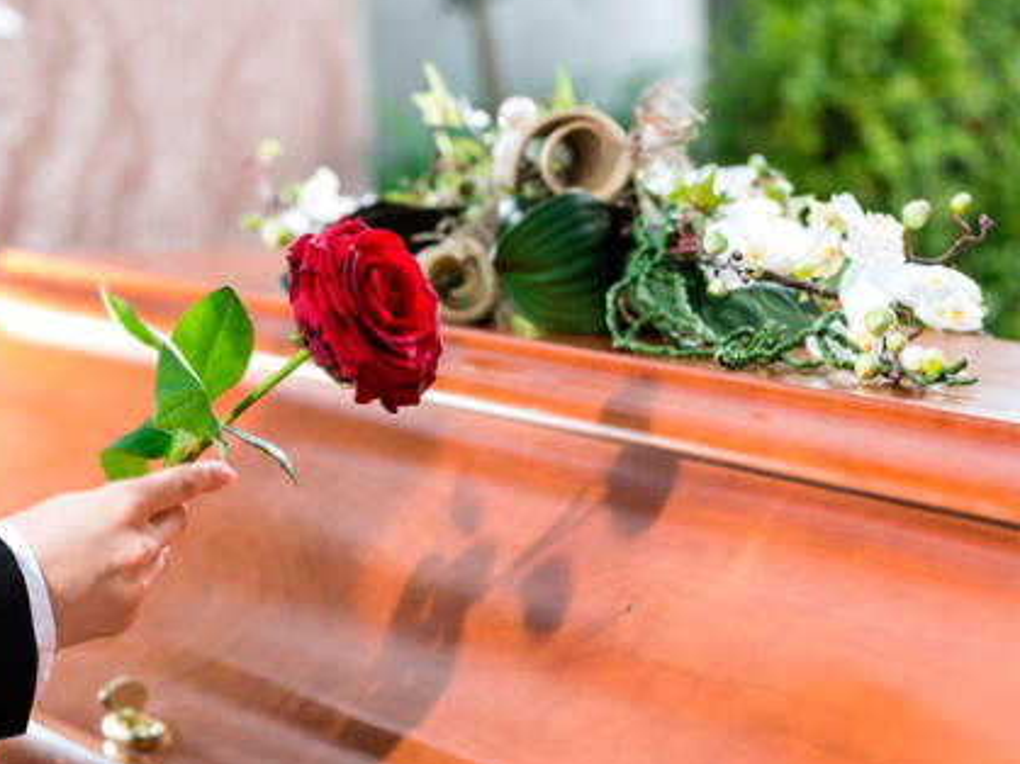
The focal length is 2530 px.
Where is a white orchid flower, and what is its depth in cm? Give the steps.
Position in the image: (777, 239)
Edge pixels: (716, 220), (838, 261)
Span in the image = √((838 − 716)² + (261 − 220)²) = 129 px
Actual span ≈ 8.7 cm
Distance from the camera = focal length × actual span ÷ span in the image = 2530 × 8.7 ÷ 129 = 170.6 cm
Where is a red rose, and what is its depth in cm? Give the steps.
Position in the image: (366, 312)
Edge pixels: (322, 232), (417, 402)
Span in the image = √((417 − 322)² + (402 − 232)²) = 195 px
Actual span ≈ 11.2 cm
Distance from the camera = focal length × actual span ÷ span in the image = 2530 × 11.2 ÷ 195 = 145.3 cm
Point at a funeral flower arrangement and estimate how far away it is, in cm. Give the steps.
Position in the image: (653, 244)
Edge pixels: (251, 164), (982, 310)
Span in the image = √((982 − 251)² + (310 − 164)²) = 745 px
Actual span ≈ 53.9 cm
Distance from the camera = focal length × actual span ÷ span in the image = 2530 × 53.9 ÷ 745 = 183.0 cm
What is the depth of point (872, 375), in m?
1.62
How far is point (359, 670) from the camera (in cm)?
168.0
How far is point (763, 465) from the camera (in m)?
1.57
